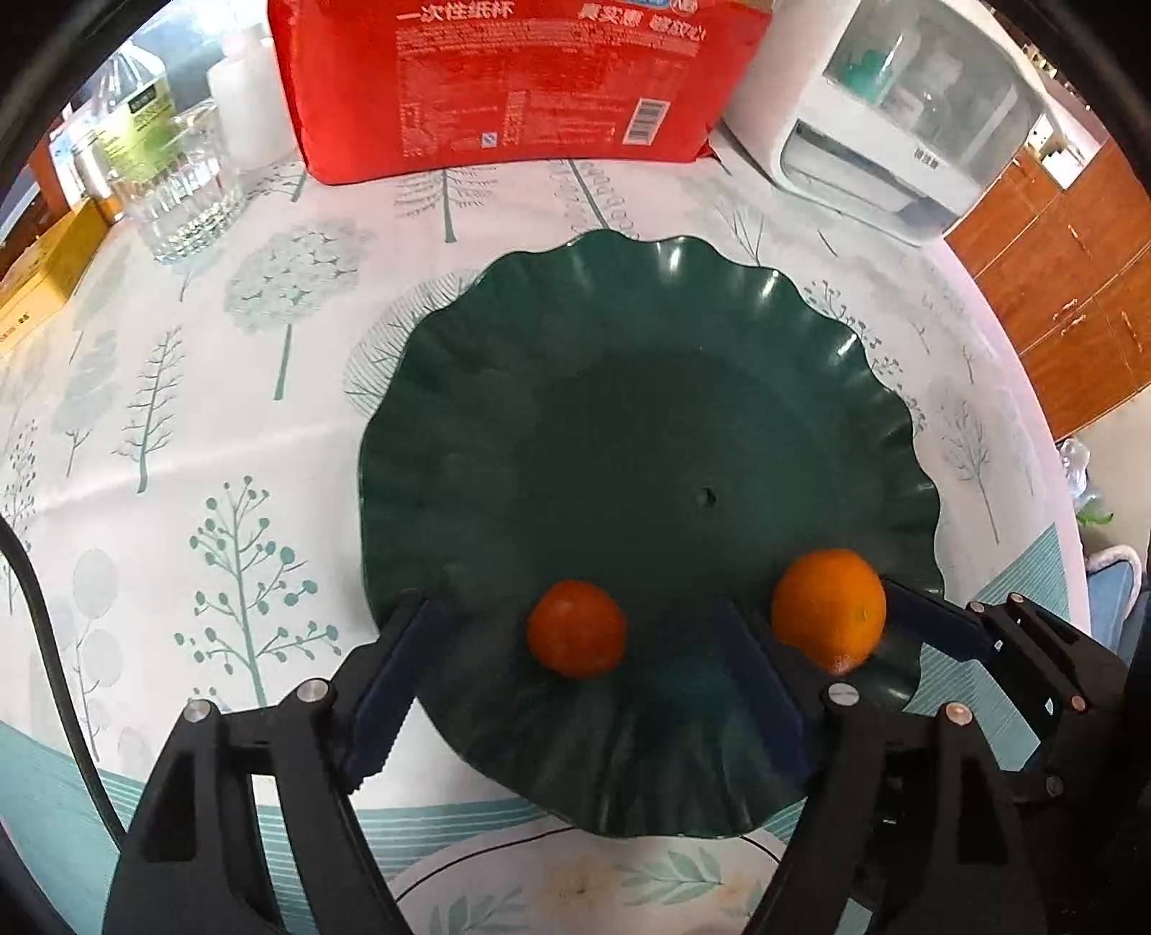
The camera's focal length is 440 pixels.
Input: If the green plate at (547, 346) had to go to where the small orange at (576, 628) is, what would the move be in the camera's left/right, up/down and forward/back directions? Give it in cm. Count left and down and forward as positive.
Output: [-1.1, +9.4, -4.5]
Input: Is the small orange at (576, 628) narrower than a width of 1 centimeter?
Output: No
